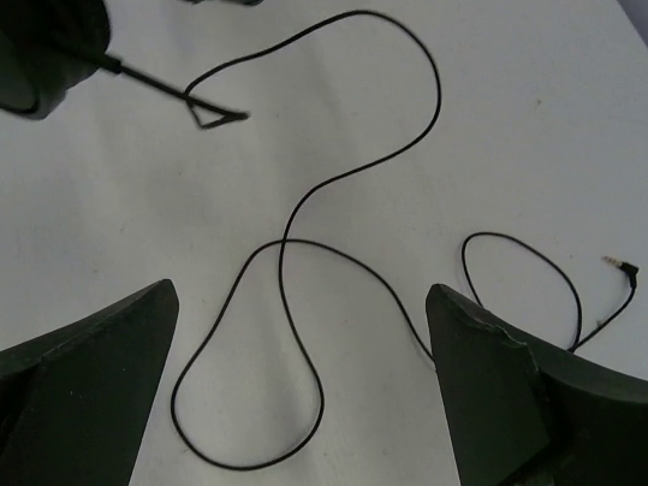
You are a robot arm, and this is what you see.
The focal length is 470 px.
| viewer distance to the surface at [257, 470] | 10.9 in |
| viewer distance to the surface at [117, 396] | 4.2 in |
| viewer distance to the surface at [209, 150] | 13.8 in |
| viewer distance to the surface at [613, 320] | 14.4 in |
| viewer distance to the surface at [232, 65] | 15.1 in |
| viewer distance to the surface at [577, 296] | 14.4 in |
